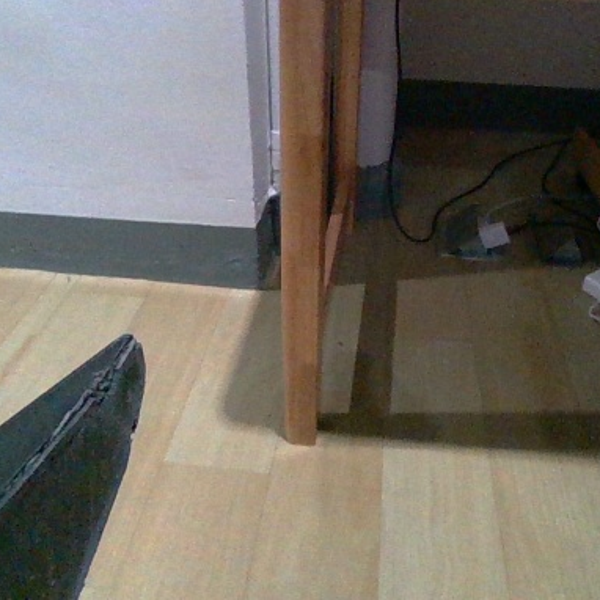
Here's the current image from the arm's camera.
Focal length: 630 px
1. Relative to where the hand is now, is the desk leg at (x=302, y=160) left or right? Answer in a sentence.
Measured against the claw, the desk leg at (x=302, y=160) lies left.
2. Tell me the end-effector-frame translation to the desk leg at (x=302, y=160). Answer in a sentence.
The TCP reaches the desk leg at (x=302, y=160) after a tool-frame translation of 0.036 m to the left, 0.141 m down and 0.405 m forward.
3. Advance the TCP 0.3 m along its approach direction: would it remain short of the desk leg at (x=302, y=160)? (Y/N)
Y
